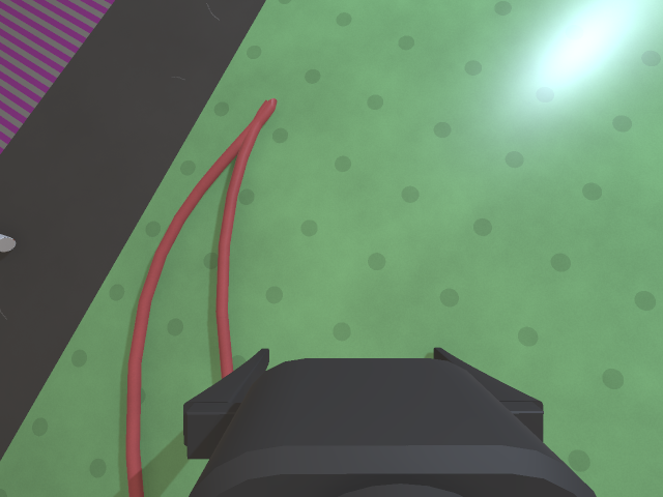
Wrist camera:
Question: the spot at pixel (128, 278) further than 30 cm from cam
Answer: Nope

Question: the spot at pixel (290, 308) further than 10 cm from cam
Answer: Yep

Question: the spot at pixel (30, 53) further than 200 cm from cam
Answer: Nope

Question: the spot at pixel (524, 196) further than 12 cm from cam
Answer: Yep

Question: the spot at pixel (330, 159) further than 8 cm from cam
Answer: Yep

Question: the spot at pixel (539, 72) further than 40 cm from cam
Answer: Nope

